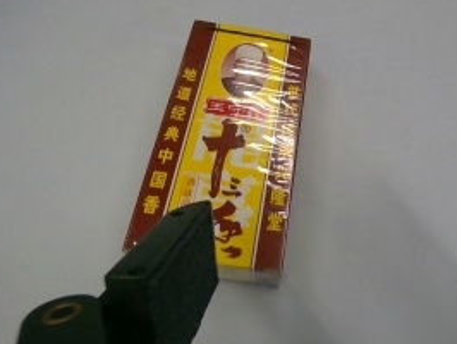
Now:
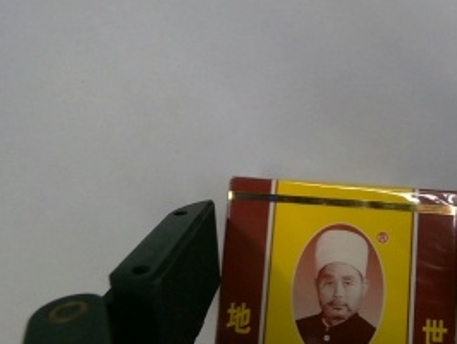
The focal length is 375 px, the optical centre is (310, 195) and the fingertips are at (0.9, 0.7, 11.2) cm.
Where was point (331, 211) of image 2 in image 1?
[246, 38]
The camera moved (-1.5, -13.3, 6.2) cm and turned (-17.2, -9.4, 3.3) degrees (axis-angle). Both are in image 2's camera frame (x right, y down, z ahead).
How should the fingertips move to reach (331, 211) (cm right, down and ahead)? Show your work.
Same point in image 1: (246, 38)
Lens distortion: small
Without the rotation = (246, 38) rotated by (17.2, 9.4, -3.3) degrees = (288, -111)
Disparity in y = -111 − 211 = -322 px
Pixels from centre = -111 − 195 = -306 px
Depth = (focal length × move down − pixels from centre × move ahead) ÷ disparity = (375 × (-13.3) − (-306) × 6.2) ÷ (-322) = (-4987.5 − (-1897.2)) ÷ (-322) = -3090.3 ÷ (-322) = 9.6 cm
Right of the camera = (x − centre x) × depth ÷ focal length = (331 − 310) × 9.6 ÷ 375 = 0.5 cm
Down from the camera = (y − centre y) × depth ÷ focal length = (211 − 195) × 9.6 ÷ 375 = 0.4 cm
From the fingertips = (right, down, depth) − fingertips = (0.5, 0.4, 9.6) − (0.9, 0.7, 11.2) = (-0.4, -0.3, -1.6) cm
If I closed now, would that point be between the fingertips? yes
